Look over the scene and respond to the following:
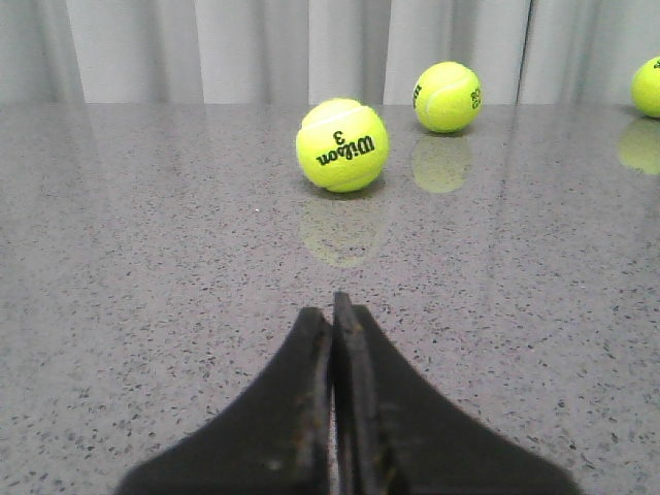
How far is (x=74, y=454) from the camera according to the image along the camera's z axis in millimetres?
183

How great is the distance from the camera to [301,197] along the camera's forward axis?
39.0 cm

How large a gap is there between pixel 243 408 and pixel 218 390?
144 mm

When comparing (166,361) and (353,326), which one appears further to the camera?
(166,361)

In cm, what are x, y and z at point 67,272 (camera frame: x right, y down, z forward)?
(-15.4, 2.8, 29.8)

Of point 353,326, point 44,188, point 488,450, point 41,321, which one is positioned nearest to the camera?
point 488,450

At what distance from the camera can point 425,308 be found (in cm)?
25.6

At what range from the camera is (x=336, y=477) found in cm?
17.2

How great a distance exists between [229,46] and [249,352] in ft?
1.600

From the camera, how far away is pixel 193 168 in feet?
1.496

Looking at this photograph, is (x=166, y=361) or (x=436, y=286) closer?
(x=166, y=361)

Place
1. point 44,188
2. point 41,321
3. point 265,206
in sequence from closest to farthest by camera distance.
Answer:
point 41,321 → point 265,206 → point 44,188

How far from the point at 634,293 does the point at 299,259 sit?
0.593 ft

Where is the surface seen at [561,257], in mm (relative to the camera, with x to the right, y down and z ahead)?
(135, 19, 297)

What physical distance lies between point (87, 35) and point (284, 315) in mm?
538

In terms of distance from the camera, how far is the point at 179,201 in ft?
1.280

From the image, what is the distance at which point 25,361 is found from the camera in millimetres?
229

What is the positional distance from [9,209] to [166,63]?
0.327 m

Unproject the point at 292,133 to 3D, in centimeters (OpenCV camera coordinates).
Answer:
(-4.2, -9.9, 54.7)

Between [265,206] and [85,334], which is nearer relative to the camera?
[85,334]

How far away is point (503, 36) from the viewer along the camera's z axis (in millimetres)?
601

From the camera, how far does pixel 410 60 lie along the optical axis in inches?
24.28

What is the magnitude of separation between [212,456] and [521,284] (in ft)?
0.792
